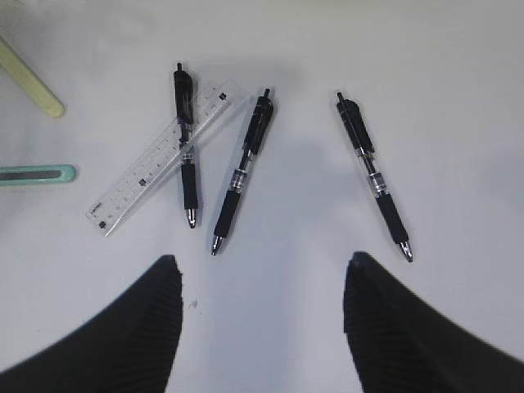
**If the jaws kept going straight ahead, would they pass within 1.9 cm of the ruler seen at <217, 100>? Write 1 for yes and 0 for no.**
0

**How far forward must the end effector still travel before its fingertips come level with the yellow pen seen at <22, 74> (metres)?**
0.285 m.

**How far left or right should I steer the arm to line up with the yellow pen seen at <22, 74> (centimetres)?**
Left: 21.2 cm.

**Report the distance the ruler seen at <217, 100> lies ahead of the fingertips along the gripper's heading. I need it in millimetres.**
236 mm.

